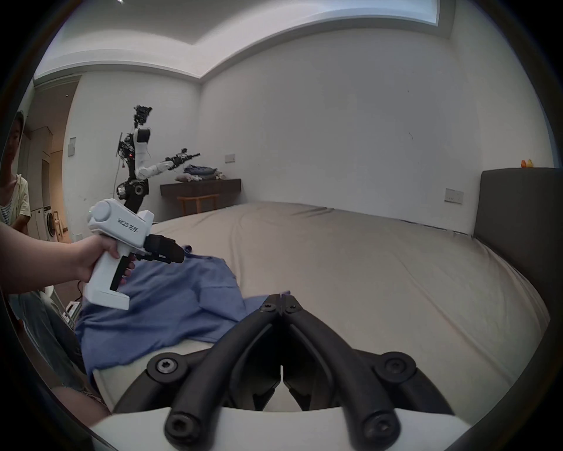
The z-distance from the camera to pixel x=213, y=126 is 181.5 cm.
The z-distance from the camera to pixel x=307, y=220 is 95.9 cm.
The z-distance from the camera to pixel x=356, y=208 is 121.0 cm.
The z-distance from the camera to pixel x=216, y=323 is 24.3 cm.
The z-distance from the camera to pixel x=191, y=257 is 47.7 cm.
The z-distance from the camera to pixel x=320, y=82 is 106.4 cm.
